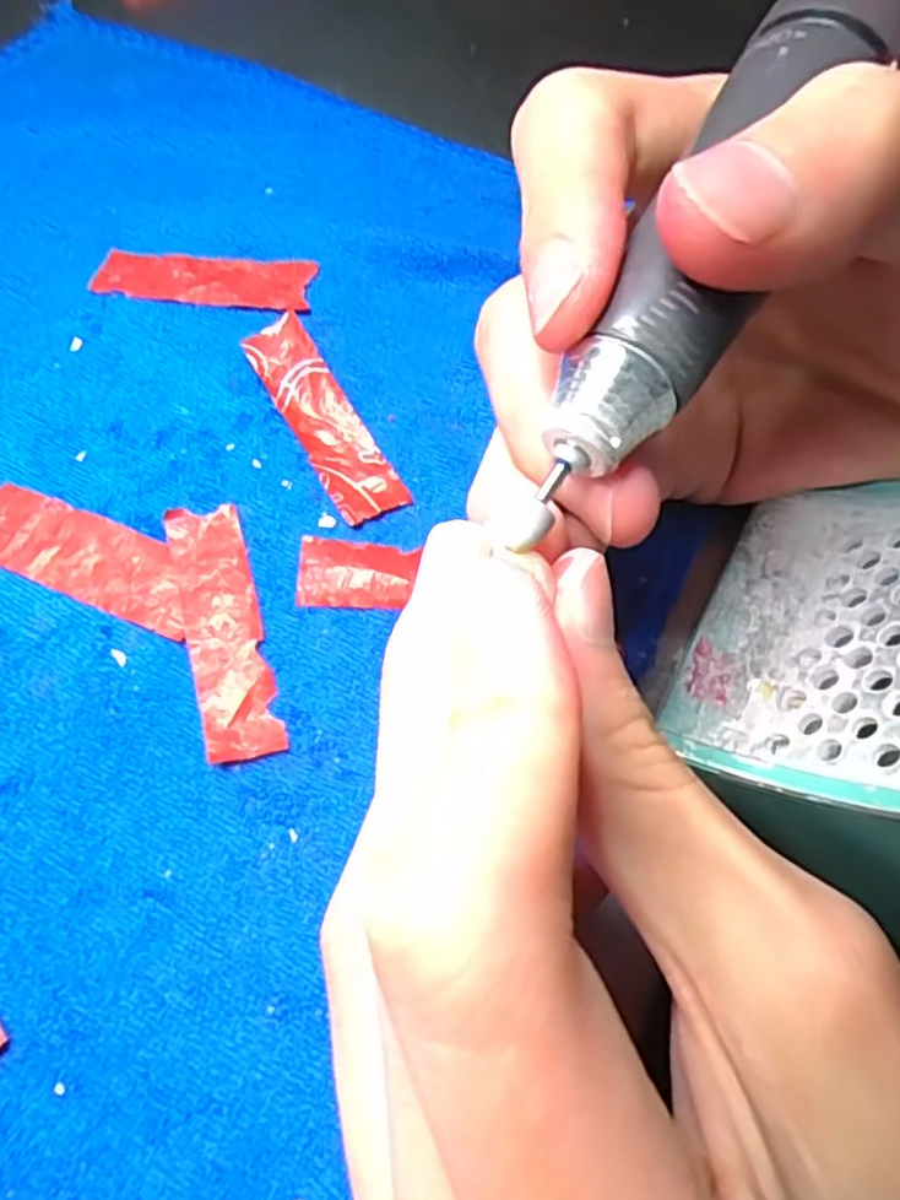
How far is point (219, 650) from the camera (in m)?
0.163
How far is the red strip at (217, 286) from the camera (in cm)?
20.8
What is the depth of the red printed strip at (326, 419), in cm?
18.7
